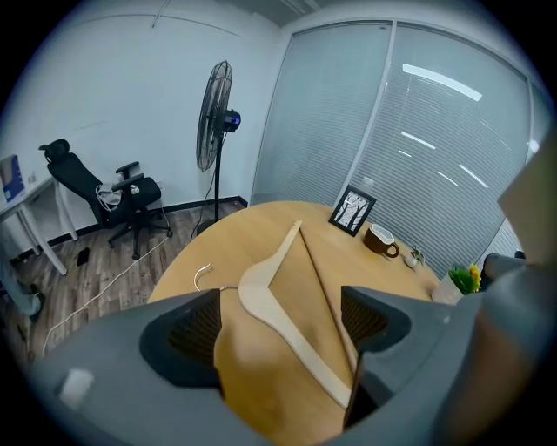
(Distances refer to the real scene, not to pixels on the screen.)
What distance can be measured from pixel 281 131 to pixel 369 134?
2.670ft

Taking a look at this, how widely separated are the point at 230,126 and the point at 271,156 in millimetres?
620

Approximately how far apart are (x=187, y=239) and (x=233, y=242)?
44.30 inches

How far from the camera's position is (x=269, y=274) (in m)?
0.215

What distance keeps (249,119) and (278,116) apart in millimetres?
338

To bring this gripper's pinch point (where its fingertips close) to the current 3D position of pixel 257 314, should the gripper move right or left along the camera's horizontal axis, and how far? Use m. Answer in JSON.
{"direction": "left", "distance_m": 0.039}

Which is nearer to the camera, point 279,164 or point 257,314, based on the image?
point 257,314

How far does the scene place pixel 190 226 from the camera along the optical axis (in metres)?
1.216

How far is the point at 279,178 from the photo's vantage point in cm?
130.4

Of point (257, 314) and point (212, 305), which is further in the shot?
point (257, 314)

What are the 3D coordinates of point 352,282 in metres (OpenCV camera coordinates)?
(0.160, 0.127, 0.255)

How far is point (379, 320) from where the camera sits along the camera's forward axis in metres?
0.058

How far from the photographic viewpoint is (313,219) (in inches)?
17.69

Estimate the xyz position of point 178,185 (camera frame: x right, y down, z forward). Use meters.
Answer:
(-1.117, -0.442, 1.210)

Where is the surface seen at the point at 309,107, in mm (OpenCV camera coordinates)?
(246, -987, 873)

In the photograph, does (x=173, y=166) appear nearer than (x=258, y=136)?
Yes

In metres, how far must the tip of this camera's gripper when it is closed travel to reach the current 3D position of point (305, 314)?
0.115

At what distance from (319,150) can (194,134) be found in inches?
48.23

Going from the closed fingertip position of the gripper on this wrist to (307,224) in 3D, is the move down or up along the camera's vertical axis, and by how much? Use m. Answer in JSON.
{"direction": "up", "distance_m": 0.056}

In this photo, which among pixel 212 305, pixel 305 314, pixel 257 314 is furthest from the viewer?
pixel 305 314

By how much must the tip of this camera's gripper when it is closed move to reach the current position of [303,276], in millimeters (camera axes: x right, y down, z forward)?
(37, 46, 131)

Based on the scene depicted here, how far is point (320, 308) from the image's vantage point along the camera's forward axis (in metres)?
0.192

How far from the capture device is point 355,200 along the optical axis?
41.7cm

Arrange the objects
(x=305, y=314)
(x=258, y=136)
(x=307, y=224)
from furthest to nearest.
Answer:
1. (x=258, y=136)
2. (x=307, y=224)
3. (x=305, y=314)

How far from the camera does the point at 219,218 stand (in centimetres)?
149.1

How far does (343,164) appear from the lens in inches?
33.07

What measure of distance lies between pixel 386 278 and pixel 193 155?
1.731 metres
